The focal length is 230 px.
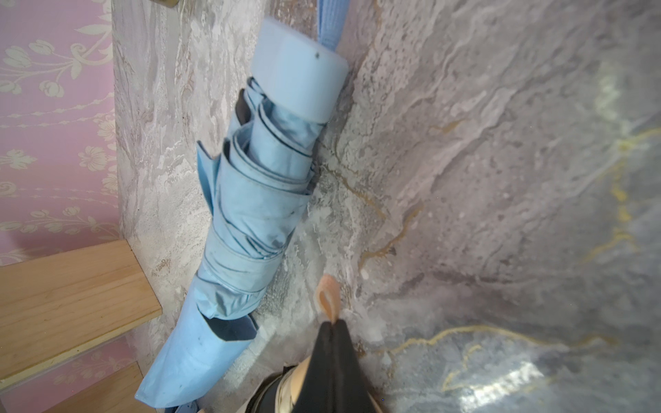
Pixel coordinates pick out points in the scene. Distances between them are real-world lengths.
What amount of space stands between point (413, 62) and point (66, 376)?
106.3cm

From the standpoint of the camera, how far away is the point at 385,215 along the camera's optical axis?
0.350ft

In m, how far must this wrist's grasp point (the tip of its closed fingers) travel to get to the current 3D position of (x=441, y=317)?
0.047

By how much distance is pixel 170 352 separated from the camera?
206 millimetres

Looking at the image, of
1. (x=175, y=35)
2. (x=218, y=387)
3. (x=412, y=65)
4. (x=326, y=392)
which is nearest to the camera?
(x=326, y=392)

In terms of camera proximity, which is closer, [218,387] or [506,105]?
[506,105]

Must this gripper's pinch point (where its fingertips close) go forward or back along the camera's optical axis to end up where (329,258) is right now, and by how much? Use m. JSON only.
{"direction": "forward", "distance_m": 0.038}

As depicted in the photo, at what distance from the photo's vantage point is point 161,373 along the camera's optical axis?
8.80 inches

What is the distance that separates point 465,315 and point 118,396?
84.4 centimetres

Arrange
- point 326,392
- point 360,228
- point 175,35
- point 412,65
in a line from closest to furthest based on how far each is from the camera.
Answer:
point 326,392
point 412,65
point 360,228
point 175,35

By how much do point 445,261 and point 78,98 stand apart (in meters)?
0.556

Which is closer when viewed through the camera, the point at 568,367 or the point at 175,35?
the point at 568,367

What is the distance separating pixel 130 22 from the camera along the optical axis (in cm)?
27.3

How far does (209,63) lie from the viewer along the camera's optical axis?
0.594 ft

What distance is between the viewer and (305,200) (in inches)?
4.56

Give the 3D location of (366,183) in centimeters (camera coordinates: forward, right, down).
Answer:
(11.1, 1.7, -0.9)

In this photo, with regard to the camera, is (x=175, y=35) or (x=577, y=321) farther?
(x=175, y=35)

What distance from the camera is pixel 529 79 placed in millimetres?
70

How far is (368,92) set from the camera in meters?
0.103

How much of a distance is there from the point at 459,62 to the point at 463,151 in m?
0.029

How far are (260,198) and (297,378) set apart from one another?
0.079 meters

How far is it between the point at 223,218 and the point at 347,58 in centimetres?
9.1

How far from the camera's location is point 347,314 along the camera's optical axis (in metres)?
0.130

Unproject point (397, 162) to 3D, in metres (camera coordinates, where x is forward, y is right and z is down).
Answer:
(0.100, 0.029, -0.016)

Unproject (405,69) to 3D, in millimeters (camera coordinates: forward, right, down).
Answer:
(92, 30, -49)

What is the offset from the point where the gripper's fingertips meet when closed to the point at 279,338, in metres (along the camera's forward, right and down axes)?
(0.083, -0.039, 0.047)

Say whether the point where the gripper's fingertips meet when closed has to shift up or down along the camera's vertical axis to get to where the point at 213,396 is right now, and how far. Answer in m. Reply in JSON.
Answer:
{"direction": "down", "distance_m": 0.178}
